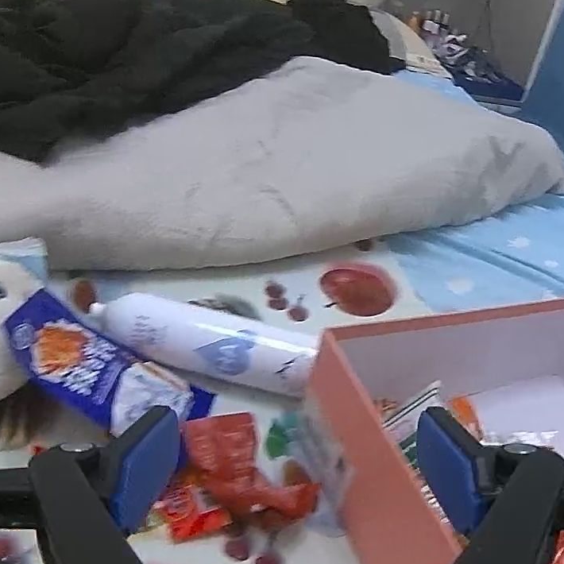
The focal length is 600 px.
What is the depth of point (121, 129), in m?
0.721
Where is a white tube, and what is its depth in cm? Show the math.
Location: (196, 338)
Edge pixels: (192, 371), (208, 309)
Span in pixels = sqrt((208 - 192)^2 + (371 - 309)^2) = 64 px
Real span: about 5.6 cm
Depth = focal length * real span / span in pixels = 600 * 5.6 / 64 = 52.5 cm
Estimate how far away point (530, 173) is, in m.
0.913
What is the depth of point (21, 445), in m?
0.426
